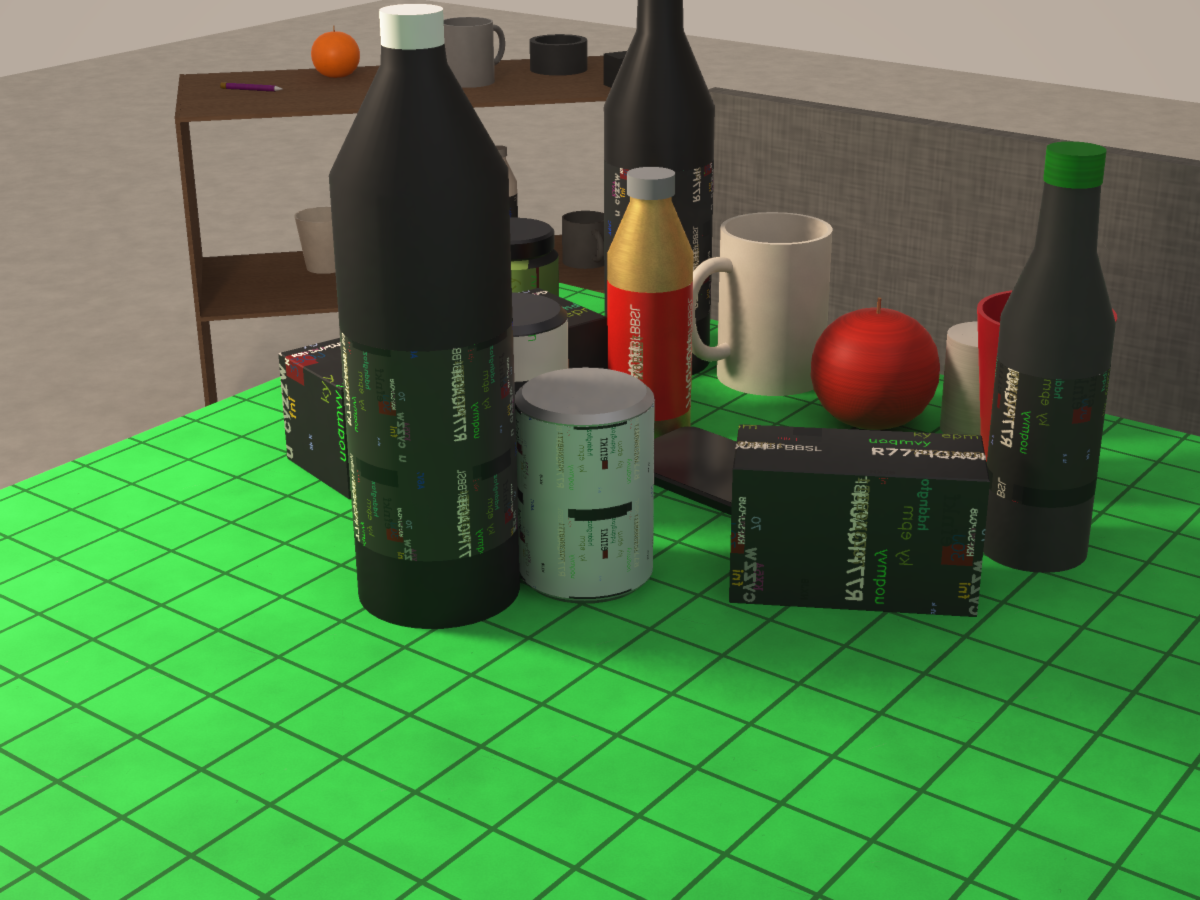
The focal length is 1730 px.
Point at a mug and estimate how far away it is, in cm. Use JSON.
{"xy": [768, 301], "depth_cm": 116.9}
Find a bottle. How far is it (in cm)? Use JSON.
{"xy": [1052, 378], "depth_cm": 91.3}
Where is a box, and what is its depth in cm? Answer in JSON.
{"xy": [858, 519], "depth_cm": 89.9}
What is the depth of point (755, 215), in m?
1.217
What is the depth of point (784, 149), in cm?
156.9
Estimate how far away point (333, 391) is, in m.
1.027
